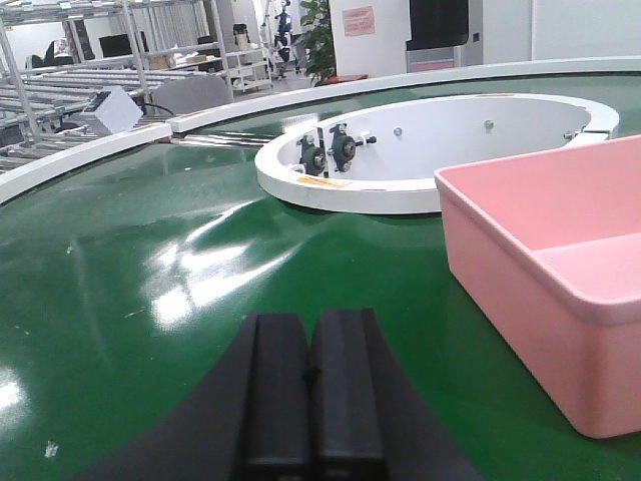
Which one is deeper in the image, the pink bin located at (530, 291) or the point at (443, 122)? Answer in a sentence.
That's the point at (443, 122).

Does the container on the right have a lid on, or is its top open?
Open at the top

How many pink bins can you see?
There is one pink bin.

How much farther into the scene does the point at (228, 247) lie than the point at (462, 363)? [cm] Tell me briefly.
24.7 centimetres.

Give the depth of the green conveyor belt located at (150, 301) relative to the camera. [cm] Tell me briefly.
51.0 centimetres, roughly.

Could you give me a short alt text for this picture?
A robot gripper's view over a shiny green surface with a pink bin on the right and a curved white rim behind it.

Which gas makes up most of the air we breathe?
Nitrogen

